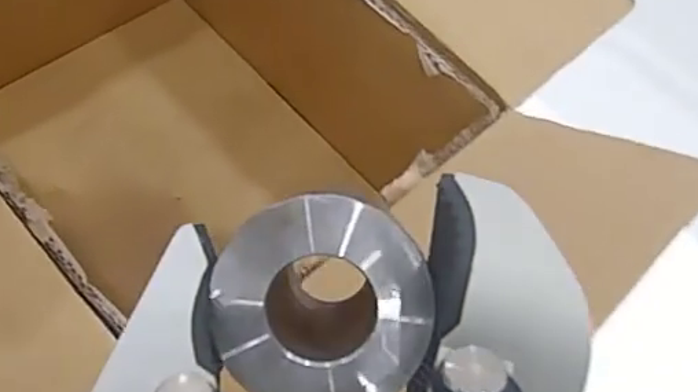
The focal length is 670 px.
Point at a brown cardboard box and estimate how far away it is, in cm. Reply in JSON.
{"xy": [72, 21], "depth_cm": 49.7}
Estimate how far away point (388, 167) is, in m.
0.48
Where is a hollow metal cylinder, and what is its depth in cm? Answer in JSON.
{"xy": [309, 344], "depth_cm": 10.9}
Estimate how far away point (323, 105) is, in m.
0.49
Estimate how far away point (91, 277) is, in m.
0.44
